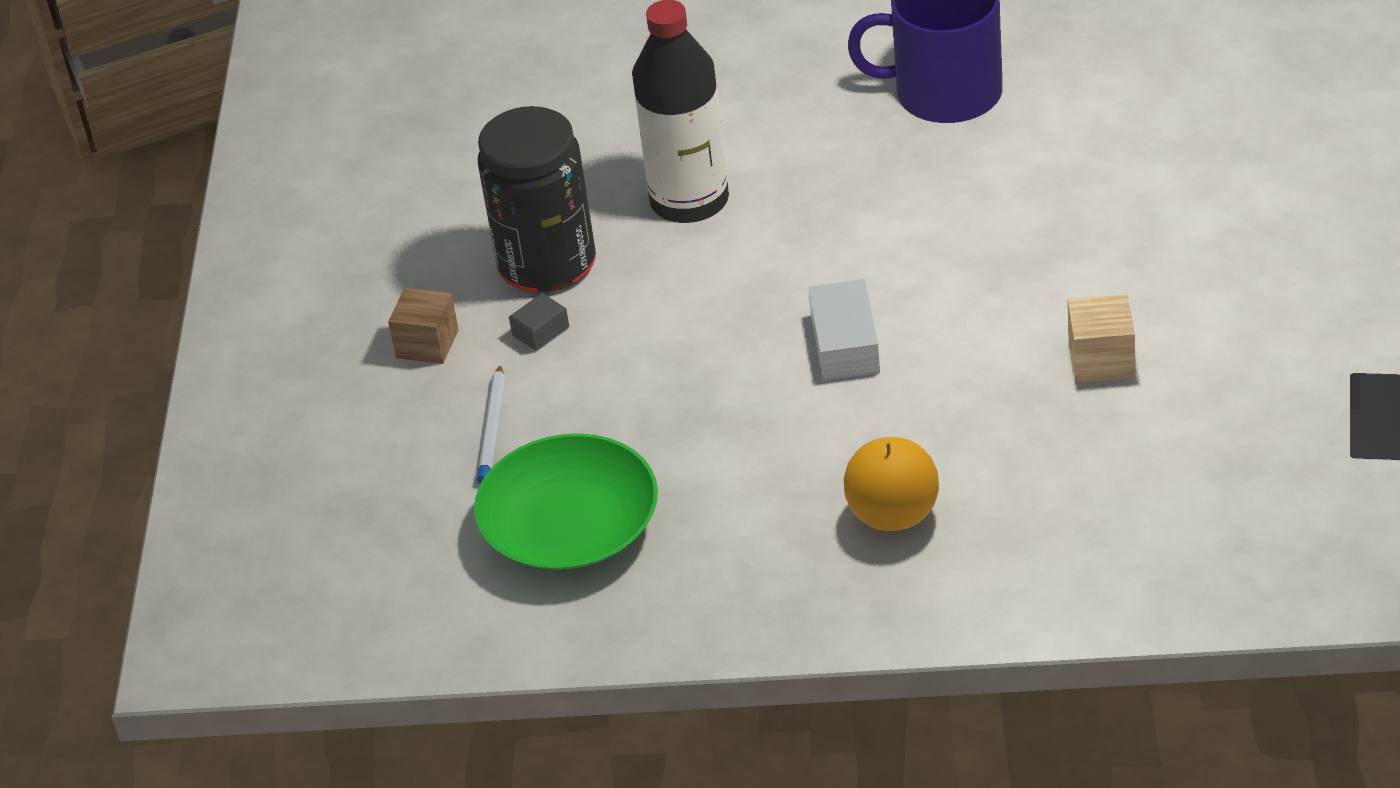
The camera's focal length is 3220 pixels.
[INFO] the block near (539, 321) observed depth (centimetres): 243
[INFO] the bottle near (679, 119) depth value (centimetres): 245
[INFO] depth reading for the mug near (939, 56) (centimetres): 254
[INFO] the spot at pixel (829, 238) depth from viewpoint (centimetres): 250
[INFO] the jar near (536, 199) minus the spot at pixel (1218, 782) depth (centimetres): -82
